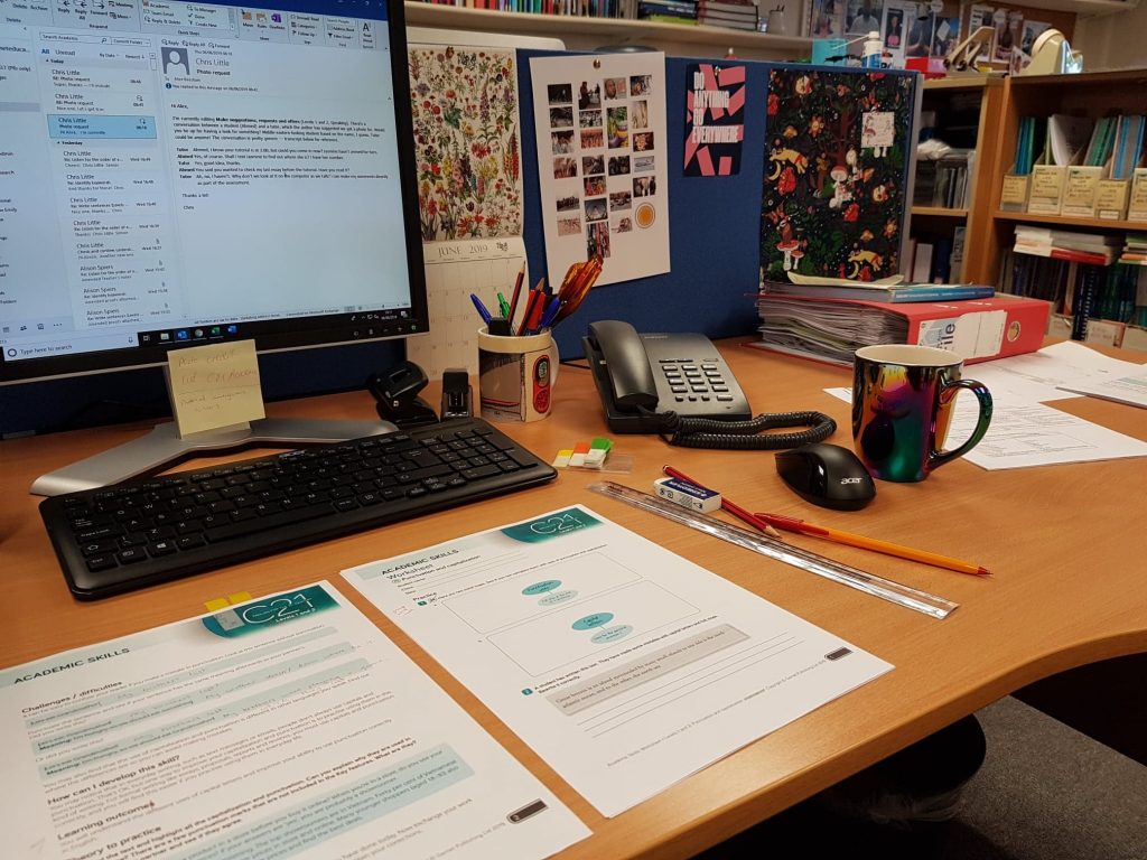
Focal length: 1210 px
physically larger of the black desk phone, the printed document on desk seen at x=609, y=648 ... printed document on desk
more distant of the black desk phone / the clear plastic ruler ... black desk phone
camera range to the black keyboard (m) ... 0.838
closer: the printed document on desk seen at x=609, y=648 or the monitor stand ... printed document on desk
